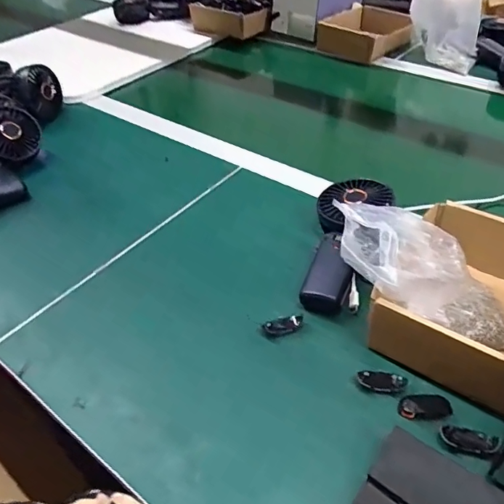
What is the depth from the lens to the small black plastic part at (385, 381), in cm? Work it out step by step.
Edges: (356, 379), (407, 383)
Actual span parallel to the image plane ≈ 4.6 cm
Span in pixels = sqrt((407 - 356)^2 + (383 - 379)^2) = 51 px
Focal length ≈ 480 px
Depth = focal length * actual span / span in pixels = 480 * 4.6 / 51 = 43.3 cm
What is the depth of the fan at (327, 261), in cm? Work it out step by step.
Edges: (372, 179), (306, 310)
Actual span parallel to the image plane ≈ 16.1 cm
Span in pixels = sqrt((372 - 306)^2 + (310 - 179)^2) = 147 px
Depth = focal length * actual span / span in pixels = 480 * 16.1 / 147 = 52.6 cm
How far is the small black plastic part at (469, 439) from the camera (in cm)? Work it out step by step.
Edges: (438, 433), (499, 448)
Actual span parallel to the image plane ≈ 4.9 cm
Span in pixels = sqrt((499 - 438)^2 + (448 - 433)^2) = 63 px
Depth = focal length * actual span / span in pixels = 480 * 4.9 / 63 = 37.3 cm
